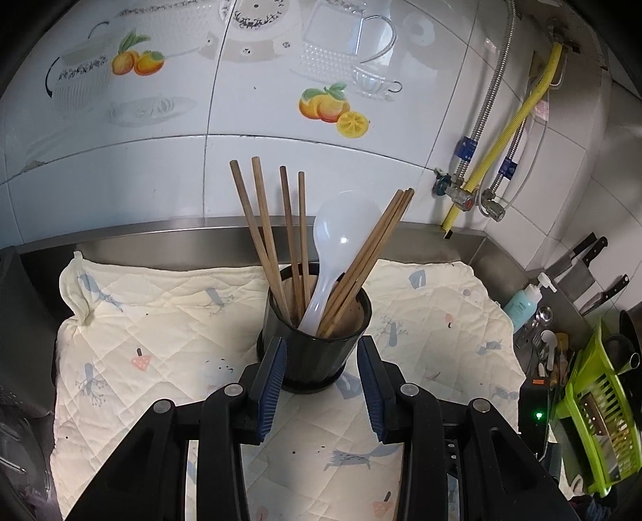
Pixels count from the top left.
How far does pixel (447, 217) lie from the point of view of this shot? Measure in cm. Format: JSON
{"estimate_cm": 45.5}
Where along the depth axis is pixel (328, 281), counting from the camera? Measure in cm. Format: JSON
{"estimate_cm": 26.3}
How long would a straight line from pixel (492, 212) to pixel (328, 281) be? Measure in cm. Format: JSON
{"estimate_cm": 39.0}
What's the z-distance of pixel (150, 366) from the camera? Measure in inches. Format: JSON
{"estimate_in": 9.0}
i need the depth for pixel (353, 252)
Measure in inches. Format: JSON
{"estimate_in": 10.3}
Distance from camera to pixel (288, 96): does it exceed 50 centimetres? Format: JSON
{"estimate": false}
